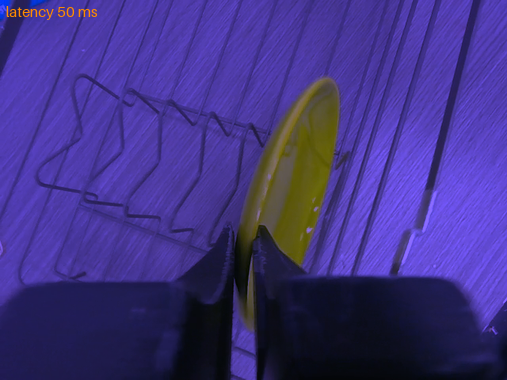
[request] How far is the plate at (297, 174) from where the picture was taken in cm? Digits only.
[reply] 20.7
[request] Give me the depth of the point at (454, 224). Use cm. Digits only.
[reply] 25.4
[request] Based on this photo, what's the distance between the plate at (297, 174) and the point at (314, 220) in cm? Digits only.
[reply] 5.1
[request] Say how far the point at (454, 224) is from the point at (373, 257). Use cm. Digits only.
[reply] 7.1
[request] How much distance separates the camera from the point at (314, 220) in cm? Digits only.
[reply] 24.1
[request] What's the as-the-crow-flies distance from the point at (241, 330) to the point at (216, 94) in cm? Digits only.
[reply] 21.0
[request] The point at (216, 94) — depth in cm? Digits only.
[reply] 28.6
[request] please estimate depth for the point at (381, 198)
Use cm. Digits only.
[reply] 26.2
